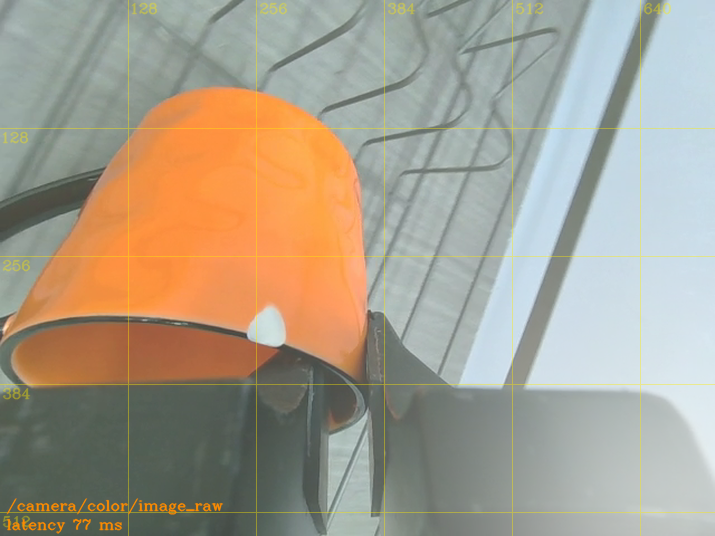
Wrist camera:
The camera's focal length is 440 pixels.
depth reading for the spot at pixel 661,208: 32.4 cm
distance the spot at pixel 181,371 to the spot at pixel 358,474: 19.5 cm
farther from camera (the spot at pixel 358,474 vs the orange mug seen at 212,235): the spot at pixel 358,474
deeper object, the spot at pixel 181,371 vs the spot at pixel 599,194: the spot at pixel 599,194
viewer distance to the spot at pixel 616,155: 36.8 cm
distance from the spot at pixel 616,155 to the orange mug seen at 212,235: 38.0 cm
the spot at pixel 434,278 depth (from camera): 31.1 cm
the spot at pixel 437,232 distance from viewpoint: 30.7 cm
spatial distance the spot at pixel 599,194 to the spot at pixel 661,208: 5.2 cm
